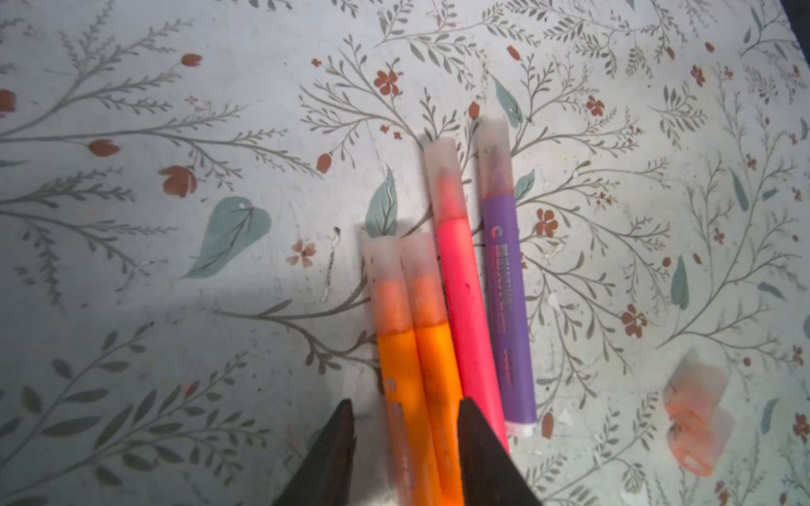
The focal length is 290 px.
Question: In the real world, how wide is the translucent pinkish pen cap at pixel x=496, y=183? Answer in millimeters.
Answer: 15 mm

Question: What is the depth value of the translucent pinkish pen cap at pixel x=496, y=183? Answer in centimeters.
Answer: 13.3 cm

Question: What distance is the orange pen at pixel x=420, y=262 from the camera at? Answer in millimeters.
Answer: 117 mm

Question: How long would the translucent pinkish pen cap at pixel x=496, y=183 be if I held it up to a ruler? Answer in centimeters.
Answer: 3.8 cm

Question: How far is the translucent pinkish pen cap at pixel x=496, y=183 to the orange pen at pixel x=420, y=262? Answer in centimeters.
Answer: 5.2 cm

